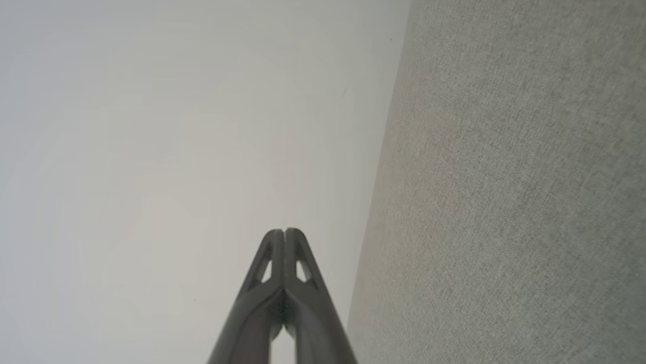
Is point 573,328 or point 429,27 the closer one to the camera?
point 573,328

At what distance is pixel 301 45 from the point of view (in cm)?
54.5

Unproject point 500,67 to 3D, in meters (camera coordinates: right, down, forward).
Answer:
(0.097, -0.063, 0.194)

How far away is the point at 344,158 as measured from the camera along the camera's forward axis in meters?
0.633

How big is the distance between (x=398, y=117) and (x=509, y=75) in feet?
0.544

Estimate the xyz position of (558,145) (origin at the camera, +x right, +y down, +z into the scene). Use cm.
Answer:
(10.3, -1.6, 15.9)

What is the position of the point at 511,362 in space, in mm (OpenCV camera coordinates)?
(98, 94, 186)

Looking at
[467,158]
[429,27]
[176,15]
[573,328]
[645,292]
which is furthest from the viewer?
[176,15]

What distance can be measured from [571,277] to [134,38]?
0.596 meters

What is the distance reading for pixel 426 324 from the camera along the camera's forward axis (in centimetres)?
27.3

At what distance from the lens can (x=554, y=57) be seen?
0.524 feet

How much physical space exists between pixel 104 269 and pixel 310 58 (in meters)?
0.553

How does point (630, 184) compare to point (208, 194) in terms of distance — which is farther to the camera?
point (208, 194)

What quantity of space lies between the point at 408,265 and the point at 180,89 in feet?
1.489

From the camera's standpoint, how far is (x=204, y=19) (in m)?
0.509

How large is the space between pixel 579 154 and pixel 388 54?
0.460m

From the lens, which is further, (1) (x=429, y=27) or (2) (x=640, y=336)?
(1) (x=429, y=27)

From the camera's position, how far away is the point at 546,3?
0.163 m

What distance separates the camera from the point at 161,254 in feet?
2.067

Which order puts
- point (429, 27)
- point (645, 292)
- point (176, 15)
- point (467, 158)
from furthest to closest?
point (176, 15), point (429, 27), point (467, 158), point (645, 292)

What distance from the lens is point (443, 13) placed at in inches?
10.30

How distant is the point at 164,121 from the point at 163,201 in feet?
0.471

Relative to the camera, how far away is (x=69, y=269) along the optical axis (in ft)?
1.941
